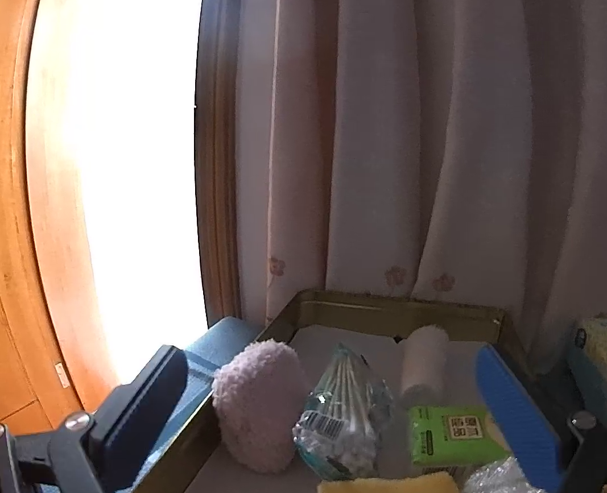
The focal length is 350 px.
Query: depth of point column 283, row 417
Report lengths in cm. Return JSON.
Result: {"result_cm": 17.1}
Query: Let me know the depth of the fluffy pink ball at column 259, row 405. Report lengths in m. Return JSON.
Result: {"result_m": 0.167}
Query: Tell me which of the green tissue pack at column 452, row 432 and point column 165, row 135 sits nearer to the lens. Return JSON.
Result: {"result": "green tissue pack at column 452, row 432"}
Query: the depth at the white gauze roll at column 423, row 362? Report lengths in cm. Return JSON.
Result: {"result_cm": 22.9}
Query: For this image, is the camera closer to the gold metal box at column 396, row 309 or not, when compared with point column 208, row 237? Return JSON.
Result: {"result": true}
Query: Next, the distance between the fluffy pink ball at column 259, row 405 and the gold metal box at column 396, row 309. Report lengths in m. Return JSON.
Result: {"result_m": 0.172}
